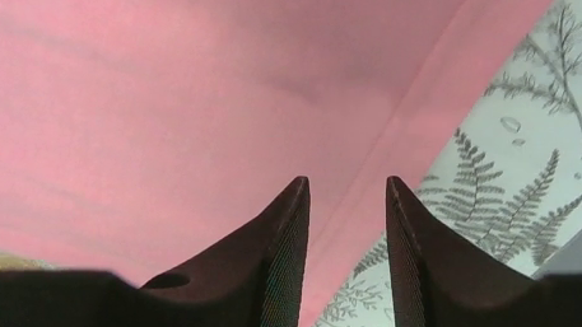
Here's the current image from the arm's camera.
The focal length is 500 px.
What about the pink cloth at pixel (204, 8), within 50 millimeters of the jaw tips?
No
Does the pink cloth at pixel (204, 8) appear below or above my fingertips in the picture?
Above
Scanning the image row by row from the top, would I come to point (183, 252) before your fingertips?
No
